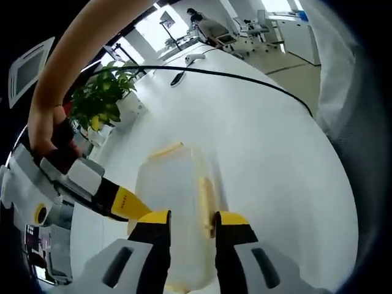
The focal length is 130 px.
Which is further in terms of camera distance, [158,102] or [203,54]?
[203,54]

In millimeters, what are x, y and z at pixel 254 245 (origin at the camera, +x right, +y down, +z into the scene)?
(34, 53, 53)

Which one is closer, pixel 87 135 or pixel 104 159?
pixel 104 159

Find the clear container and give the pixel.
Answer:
(174, 202)

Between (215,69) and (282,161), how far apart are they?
1.442 ft

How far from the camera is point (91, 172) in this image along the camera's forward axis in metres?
0.09

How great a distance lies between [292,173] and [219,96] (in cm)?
26.1

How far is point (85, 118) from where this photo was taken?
39.0 cm

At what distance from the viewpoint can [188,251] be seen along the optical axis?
0.506 ft

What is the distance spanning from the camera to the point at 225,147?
22.6 centimetres

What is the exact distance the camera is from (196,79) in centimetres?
46.0

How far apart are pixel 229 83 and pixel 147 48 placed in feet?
16.76

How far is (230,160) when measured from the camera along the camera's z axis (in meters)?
0.21

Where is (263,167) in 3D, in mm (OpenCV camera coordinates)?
(103, 23, 171)

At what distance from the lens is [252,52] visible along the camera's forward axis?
210.1 cm

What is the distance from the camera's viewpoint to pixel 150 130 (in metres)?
0.41

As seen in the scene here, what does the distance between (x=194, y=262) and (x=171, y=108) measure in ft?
1.37

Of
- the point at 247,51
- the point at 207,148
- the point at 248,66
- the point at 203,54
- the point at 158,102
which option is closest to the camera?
the point at 207,148
